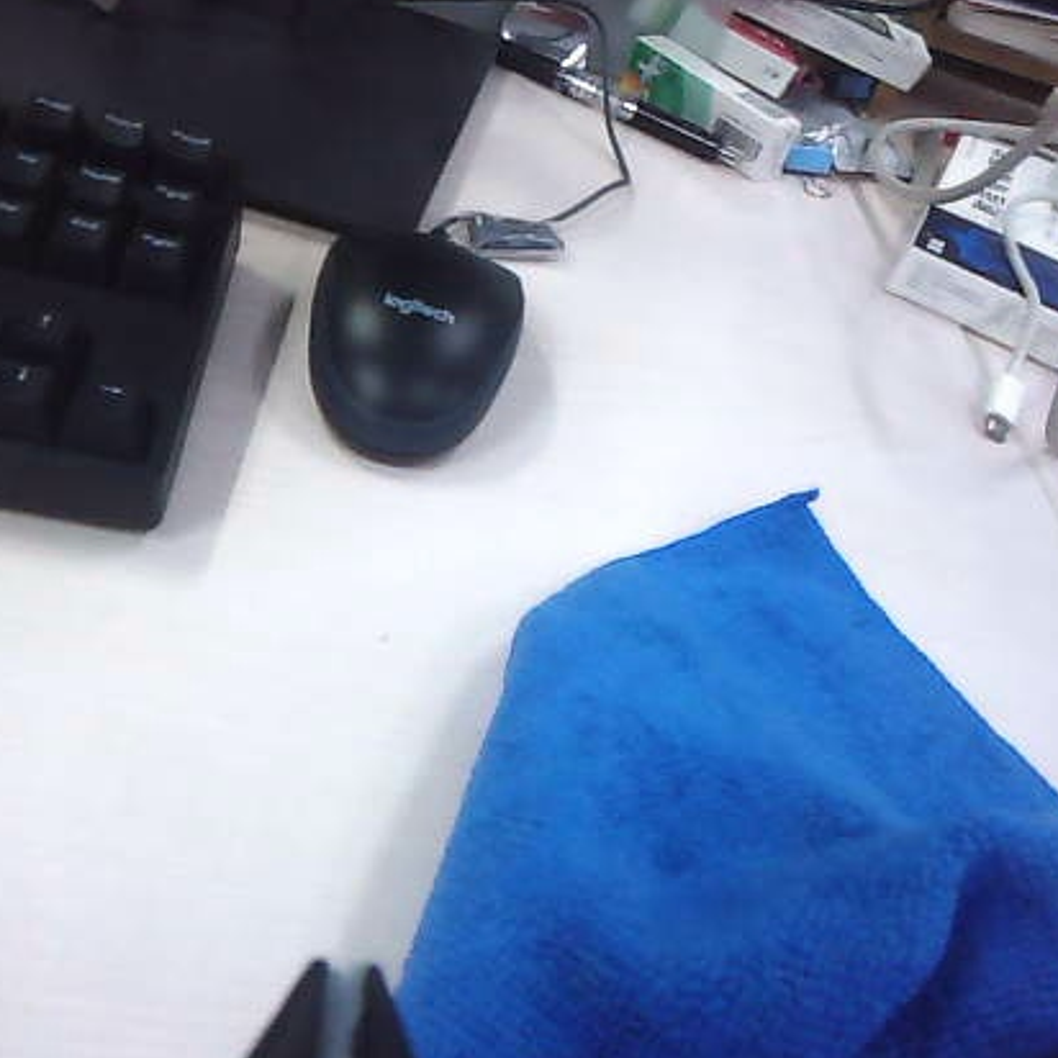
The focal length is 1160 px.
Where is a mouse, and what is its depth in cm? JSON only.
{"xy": [419, 317], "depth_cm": 32.0}
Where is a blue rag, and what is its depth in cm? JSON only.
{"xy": [756, 882], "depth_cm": 18.5}
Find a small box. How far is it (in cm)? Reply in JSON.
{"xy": [671, 78], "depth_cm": 56.1}
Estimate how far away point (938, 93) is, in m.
0.667
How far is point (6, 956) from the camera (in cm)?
20.1
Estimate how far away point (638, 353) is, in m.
0.404
